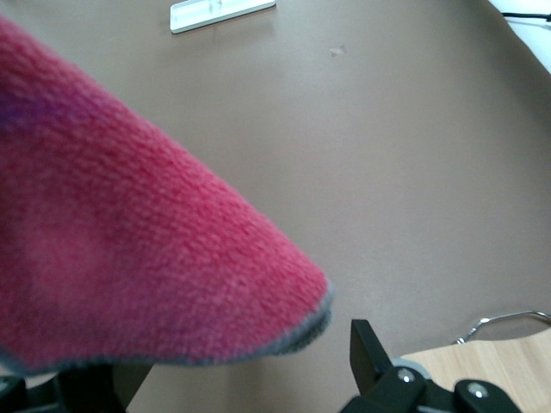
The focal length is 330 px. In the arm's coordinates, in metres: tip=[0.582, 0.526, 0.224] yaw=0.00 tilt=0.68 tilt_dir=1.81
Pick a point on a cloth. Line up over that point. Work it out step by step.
Cloth: pixel (129, 249)
Spot straight below the gripper: (255, 329)
Gap right in the picture ~ -0.018 m
Gap up in the picture ~ 0.008 m
Picture right, in the arm's axes = (cos(yaw), sin(yaw)) = (cos(0.00), sin(0.00)) = (1.000, 0.000)
Picture up, in the arm's axes = (-sin(yaw), cos(yaw)) = (0.000, 1.000)
Move = gap right * picture right + gap up * picture up = -0.018 * (1.000, 0.000) + 0.008 * (0.000, 1.000) = (-0.018, 0.008) m
Goal = tip + move = (0.582, 0.526) + (-0.018, 0.008) = (0.564, 0.534) m
Distance to move = sqrt((-0.018)**2 + 0.008**2) = 0.01970 m
Lined up to begin with (within 0.02 m)? 0.01970 < 0.02, so yes
